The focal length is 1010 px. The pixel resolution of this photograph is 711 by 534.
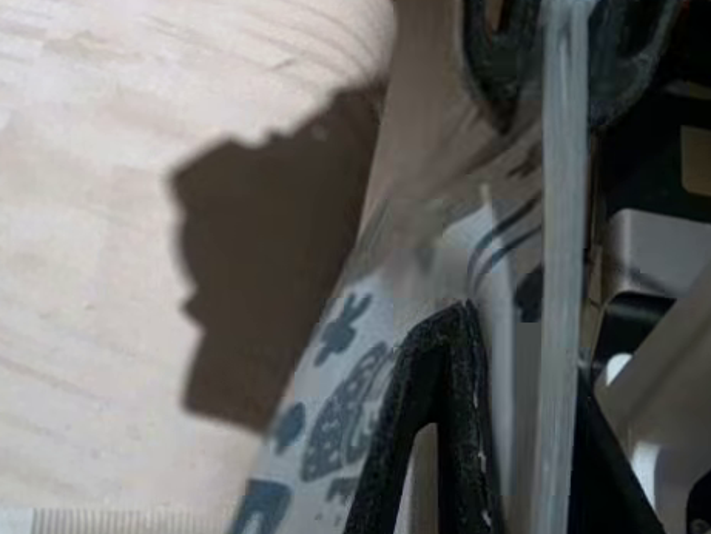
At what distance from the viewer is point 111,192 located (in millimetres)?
358

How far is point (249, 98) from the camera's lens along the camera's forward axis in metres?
0.393

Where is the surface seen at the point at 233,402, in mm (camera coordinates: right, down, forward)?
(-39, 44, 325)

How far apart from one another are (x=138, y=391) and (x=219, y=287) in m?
0.048

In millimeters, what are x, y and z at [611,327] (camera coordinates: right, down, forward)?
(129, 31, 493)

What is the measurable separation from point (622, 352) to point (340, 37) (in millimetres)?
207

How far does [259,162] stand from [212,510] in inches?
5.34

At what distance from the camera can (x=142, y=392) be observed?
0.319m

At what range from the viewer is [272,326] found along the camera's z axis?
1.121ft

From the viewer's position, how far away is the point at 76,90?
1.244 feet

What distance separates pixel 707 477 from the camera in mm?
441

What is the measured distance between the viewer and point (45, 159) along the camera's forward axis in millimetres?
360

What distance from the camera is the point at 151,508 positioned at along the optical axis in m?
0.299

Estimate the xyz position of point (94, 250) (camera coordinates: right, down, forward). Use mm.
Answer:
(-88, -5, 344)

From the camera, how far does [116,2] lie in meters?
0.406

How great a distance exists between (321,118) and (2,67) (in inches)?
4.67

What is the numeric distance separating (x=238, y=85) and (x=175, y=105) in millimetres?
27
